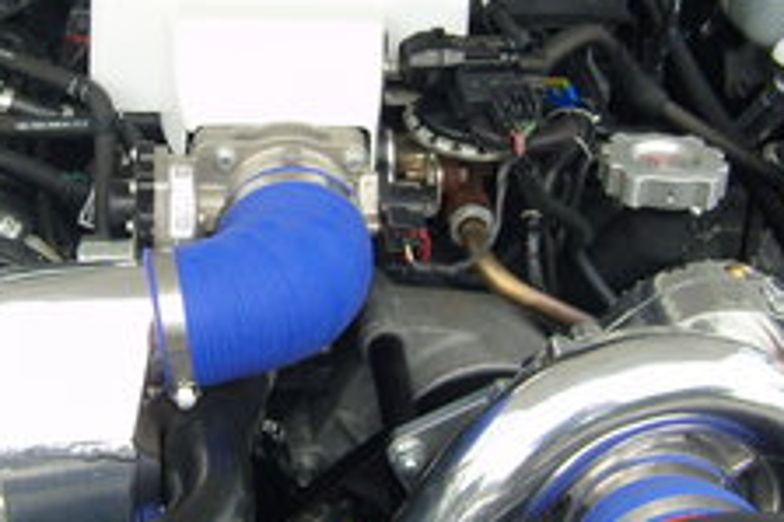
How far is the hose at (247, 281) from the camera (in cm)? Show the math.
Endpoints: (146, 270), (374, 270)
Real size ≈ 14.2 cm
Apparent size = 374 - 146 = 228 px
Focal length ≈ 1940 px
Distance from the camera = focal length × real size / apparent size = 1940 × 14.2 / 228 = 120.8 cm
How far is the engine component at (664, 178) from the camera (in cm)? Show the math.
Endpoints: (599, 168), (729, 178)
Real size ≈ 8.6 cm
Apparent size = √((729 - 599)² + (178 - 168)²) = 130 px
Distance from the camera = focal length × real size / apparent size = 1940 × 8.6 / 130 = 128.3 cm
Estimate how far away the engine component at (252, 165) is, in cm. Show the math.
Endpoints: (151, 188), (378, 174)
Real size ≈ 15.5 cm
Apparent size = √((378 - 151)² + (188 - 174)²) = 227 px
Distance from the camera = focal length × real size / apparent size = 1940 × 15.5 / 227 = 132.5 cm
